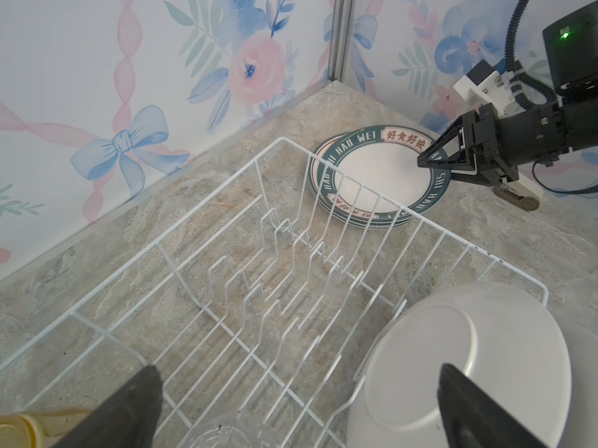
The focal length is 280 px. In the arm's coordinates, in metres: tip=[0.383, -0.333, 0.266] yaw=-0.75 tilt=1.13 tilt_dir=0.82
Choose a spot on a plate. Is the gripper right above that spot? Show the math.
Plate: pixel (483, 327)
Going straight down, the gripper lands at: (295, 431)
Gap right in the image: about 0.138 m
Gap up in the image: about 0.050 m
Image right, in the arm's axes = (cos(yaw), sin(yaw)) = (cos(-0.75), sin(-0.75)) = (0.732, -0.682)
Image up, in the arm's axes = (-sin(yaw), cos(yaw)) = (0.682, 0.732)
Move = gap right * image right + gap up * image up = 0.138 * (0.732, -0.682) + 0.050 * (0.682, 0.732) = (0.135, -0.058) m
New position = tip + move = (0.383, -0.333) + (0.135, -0.058) = (0.518, -0.391) m
Distance to move = sqrt(0.135^2 + (-0.058)^2) = 0.147 m
Lined up (within 0.02 m)? 0.147 >= 0.02, so no
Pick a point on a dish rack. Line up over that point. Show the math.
Dish rack: pixel (259, 299)
Going straight down, the gripper lands at: (295, 431)
Gap right in the image: about -0.047 m
Gap up in the image: about 0.133 m
Image right, in the arm's axes = (cos(yaw), sin(yaw)) = (cos(-0.75), sin(-0.75)) = (0.732, -0.682)
Image up, in the arm's axes = (-sin(yaw), cos(yaw)) = (0.682, 0.732)
Move = gap right * image right + gap up * image up = -0.047 * (0.732, -0.682) + 0.133 * (0.682, 0.732) = (0.056, 0.129) m
New position = tip + move = (0.383, -0.333) + (0.056, 0.129) = (0.439, -0.204) m
Distance to move = sqrt(0.056^2 + 0.129^2) = 0.141 m
Lined up before the move (within 0.02 m)? 0.141 >= 0.02, so no
